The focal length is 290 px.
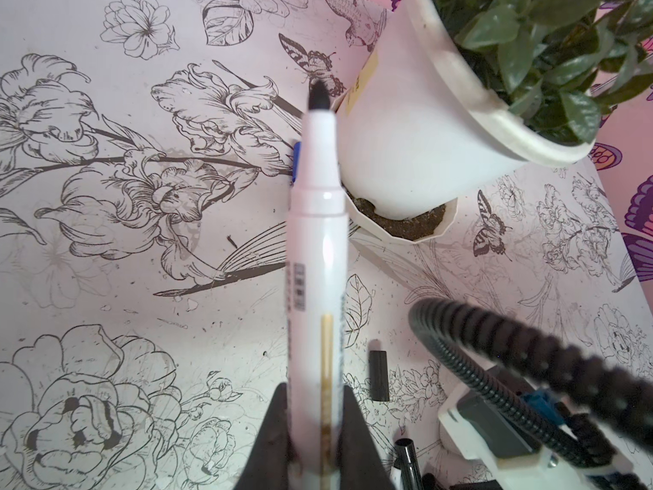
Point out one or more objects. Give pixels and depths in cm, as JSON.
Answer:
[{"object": "pen", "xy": [318, 253], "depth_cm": 5.7}]

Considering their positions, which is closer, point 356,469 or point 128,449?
point 356,469

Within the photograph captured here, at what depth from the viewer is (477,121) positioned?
0.153m

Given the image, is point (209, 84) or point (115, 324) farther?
point (209, 84)

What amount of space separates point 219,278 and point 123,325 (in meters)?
0.061

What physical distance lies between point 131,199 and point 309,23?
0.268 m

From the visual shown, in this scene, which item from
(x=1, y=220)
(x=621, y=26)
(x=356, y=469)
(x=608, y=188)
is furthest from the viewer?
(x=608, y=188)

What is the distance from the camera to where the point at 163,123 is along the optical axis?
0.213 m

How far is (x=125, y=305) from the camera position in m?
0.173

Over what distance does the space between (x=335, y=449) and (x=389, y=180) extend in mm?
196

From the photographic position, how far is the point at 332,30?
1.093ft

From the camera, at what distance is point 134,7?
0.747 ft

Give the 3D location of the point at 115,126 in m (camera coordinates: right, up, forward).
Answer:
(-0.152, 0.080, 0.197)

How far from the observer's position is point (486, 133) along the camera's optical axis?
0.541ft

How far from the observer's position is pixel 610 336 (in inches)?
16.49

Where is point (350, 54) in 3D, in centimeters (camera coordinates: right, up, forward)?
(2.6, 21.0, 33.5)

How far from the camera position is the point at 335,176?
5.7 centimetres
